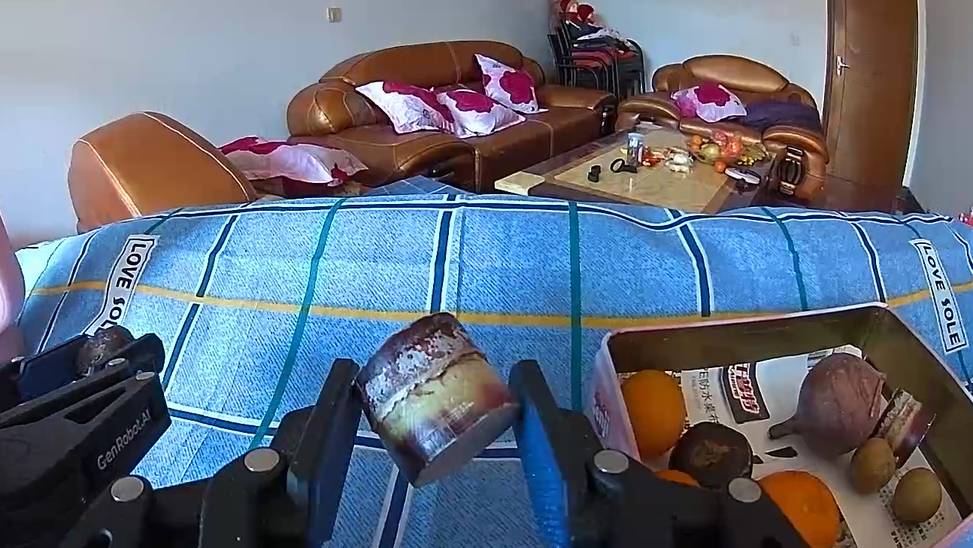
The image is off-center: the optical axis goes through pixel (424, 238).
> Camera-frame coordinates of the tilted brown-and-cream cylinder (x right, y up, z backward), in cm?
(0.1, -3.3, -9.3)
